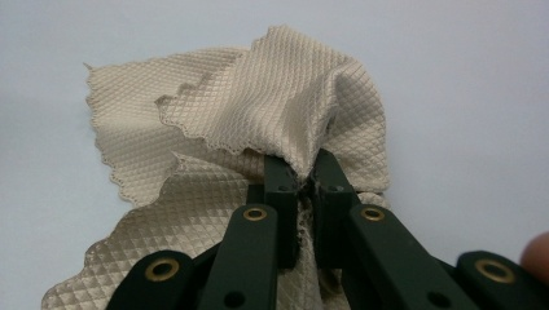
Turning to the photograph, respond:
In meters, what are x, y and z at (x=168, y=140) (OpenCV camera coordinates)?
(-0.052, -0.007, 0.139)

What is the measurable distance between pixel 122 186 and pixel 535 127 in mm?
210

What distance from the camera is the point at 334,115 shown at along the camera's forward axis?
106mm

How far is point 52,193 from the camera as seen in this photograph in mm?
144

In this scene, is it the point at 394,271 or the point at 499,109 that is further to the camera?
the point at 499,109

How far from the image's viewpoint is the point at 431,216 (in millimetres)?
123

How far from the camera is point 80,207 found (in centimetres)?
13.8

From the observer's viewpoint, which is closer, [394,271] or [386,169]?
[394,271]

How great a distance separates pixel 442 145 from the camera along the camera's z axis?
0.469 ft

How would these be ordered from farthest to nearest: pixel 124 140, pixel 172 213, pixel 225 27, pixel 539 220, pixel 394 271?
pixel 225 27 → pixel 124 140 → pixel 539 220 → pixel 172 213 → pixel 394 271

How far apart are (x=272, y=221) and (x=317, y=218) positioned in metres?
0.02

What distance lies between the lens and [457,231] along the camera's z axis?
118 mm

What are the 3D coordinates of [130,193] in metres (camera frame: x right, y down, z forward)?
(-0.065, 0.017, 0.126)

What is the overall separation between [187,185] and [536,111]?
18.3 cm

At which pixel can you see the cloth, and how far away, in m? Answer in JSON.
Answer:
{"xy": [272, 97], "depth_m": 0.131}

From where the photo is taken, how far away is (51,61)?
8.28 inches

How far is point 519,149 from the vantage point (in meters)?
0.14

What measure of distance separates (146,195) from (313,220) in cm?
7.9
